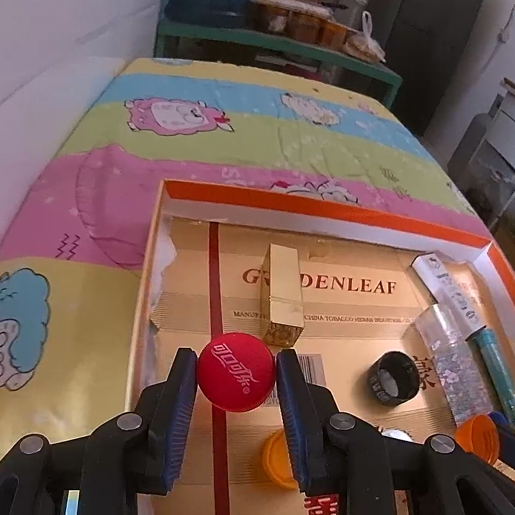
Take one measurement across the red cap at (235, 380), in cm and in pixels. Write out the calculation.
Physical size: about 3.0 cm
Edge pixels: (235, 332), (235, 412)
Size in the image = 412 - 332 = 80 px
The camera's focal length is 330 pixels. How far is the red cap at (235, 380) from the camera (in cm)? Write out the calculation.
Depth = focal length * physical size / size in the image = 330 * 3.0 / 80 = 12.4 cm
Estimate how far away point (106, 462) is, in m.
0.063
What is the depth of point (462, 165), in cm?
136.1
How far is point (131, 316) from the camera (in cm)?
16.9
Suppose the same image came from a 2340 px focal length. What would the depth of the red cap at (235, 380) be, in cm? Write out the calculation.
Depth = focal length * physical size / size in the image = 2340 * 3.0 / 80 = 87.8 cm
